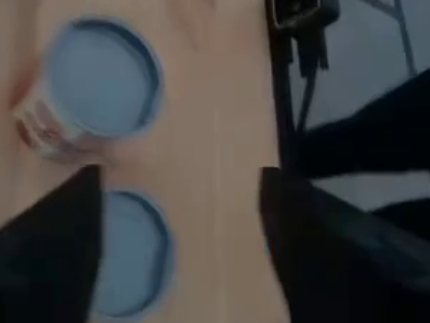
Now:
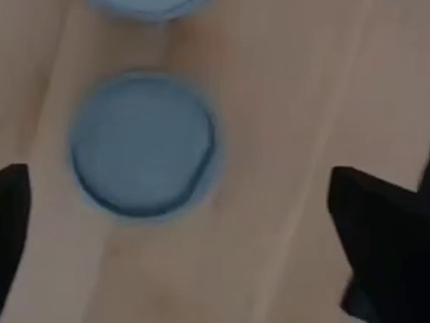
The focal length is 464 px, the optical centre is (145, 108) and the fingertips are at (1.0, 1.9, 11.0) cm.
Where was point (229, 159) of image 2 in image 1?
[179, 247]
